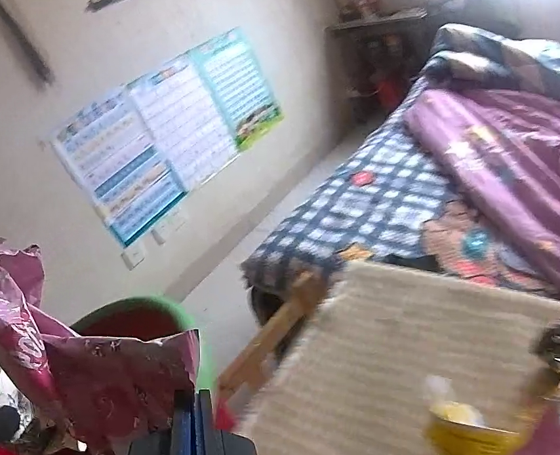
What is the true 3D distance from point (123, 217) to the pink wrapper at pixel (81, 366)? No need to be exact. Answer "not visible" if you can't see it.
They're about 1.6 m apart.
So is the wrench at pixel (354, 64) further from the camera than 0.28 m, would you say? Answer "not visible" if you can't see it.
not visible
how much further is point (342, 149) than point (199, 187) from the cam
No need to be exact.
Something like 0.7 m.
